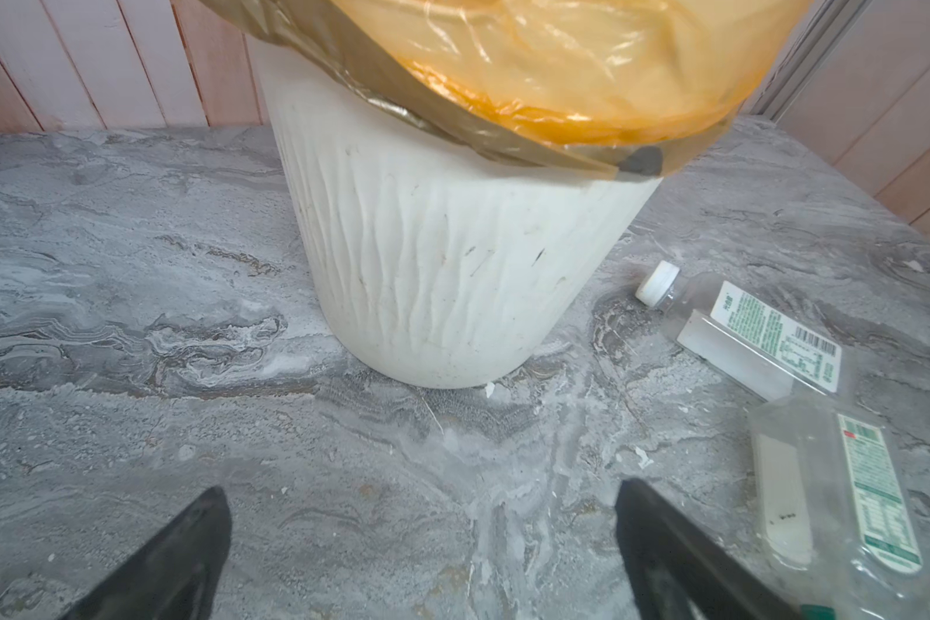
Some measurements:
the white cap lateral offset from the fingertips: right by 21.0 centimetres
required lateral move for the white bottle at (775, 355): right
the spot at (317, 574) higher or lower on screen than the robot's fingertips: lower
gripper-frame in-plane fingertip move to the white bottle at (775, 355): right by 27.9 centimetres / down by 9.9 centimetres
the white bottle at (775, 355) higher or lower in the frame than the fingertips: higher
